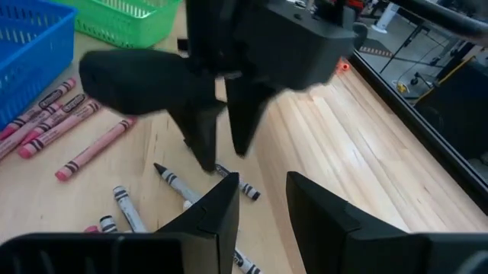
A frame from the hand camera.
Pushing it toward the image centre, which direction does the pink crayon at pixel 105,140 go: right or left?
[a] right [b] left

a

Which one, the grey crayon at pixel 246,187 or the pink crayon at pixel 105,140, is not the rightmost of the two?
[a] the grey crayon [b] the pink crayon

b

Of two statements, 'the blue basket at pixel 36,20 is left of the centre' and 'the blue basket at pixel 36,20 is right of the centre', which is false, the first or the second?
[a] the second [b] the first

a

